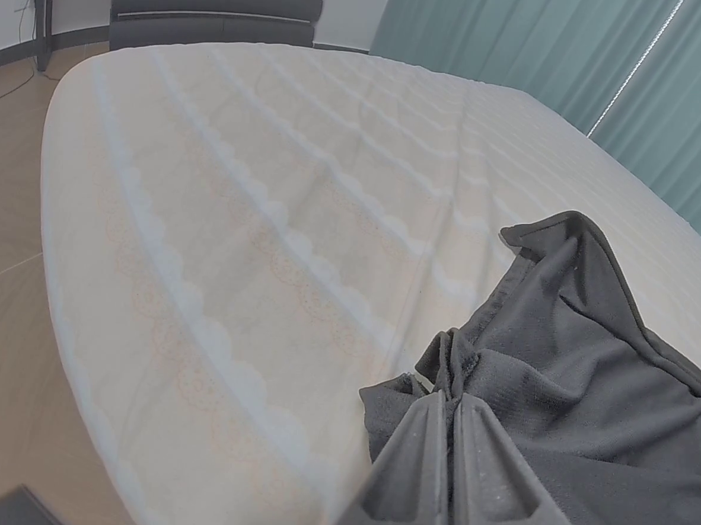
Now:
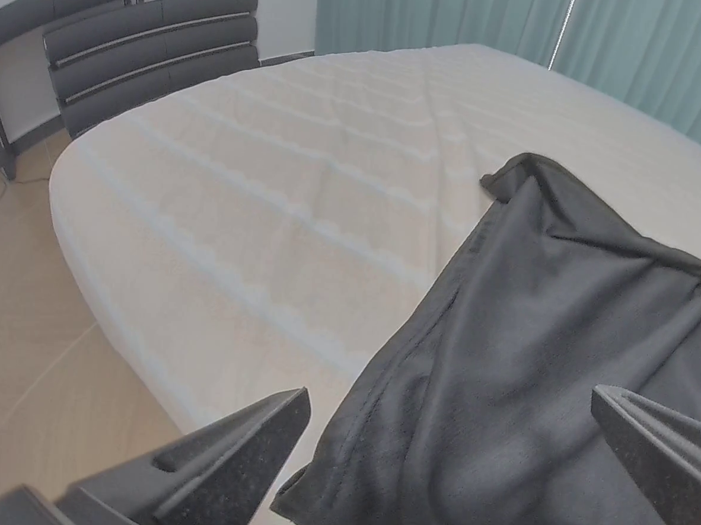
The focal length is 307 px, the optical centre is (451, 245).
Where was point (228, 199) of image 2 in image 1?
[205, 173]
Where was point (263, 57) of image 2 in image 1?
[317, 41]
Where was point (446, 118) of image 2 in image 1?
[472, 156]
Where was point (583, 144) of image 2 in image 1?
[604, 223]
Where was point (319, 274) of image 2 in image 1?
[268, 296]
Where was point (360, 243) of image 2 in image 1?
[329, 273]
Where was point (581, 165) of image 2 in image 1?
hidden
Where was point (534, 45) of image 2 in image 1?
[578, 110]
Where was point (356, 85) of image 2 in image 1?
[392, 94]
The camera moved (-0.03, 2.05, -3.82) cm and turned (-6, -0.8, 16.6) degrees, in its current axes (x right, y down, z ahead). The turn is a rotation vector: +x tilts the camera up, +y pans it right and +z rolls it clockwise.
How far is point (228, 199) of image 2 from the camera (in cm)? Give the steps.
Match in image 1: (205, 173)
Lens distortion: too large to triangulate
Estimated depth ≈ 22.3 cm
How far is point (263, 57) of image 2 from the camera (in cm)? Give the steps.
Match in image 1: (317, 41)
Lens distortion: too large to triangulate
Estimated depth ≈ 162.1 cm
